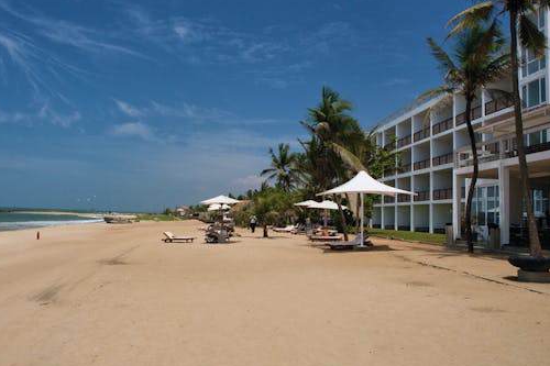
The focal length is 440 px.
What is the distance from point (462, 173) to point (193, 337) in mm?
17822

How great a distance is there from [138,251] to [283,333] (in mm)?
12713

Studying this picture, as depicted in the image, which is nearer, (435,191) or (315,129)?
(315,129)

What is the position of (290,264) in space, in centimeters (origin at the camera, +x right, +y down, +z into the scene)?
(44, 234, 1281)

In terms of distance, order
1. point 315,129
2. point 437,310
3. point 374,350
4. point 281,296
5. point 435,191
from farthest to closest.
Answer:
point 435,191
point 315,129
point 281,296
point 437,310
point 374,350

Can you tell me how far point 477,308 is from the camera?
6.84m

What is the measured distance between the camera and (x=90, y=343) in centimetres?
510

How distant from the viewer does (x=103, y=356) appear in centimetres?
464

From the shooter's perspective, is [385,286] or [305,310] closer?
[305,310]

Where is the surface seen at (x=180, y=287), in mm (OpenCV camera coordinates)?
(-1893, 2098, 8785)

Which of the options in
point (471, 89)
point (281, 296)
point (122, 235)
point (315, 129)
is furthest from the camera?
point (122, 235)

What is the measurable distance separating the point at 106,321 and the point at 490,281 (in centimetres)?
745

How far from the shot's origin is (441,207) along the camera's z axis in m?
37.3

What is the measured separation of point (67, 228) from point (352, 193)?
31730 millimetres

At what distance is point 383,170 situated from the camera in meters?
38.0

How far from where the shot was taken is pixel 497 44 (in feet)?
51.5

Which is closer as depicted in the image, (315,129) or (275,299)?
(275,299)

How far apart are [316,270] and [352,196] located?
8.74m

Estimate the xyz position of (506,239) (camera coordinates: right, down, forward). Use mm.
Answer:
(8510, 2069, 17041)

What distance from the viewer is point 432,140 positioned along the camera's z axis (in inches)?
1458

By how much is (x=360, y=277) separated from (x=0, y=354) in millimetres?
7326

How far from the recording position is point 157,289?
27.9ft

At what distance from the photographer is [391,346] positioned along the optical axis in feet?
16.4
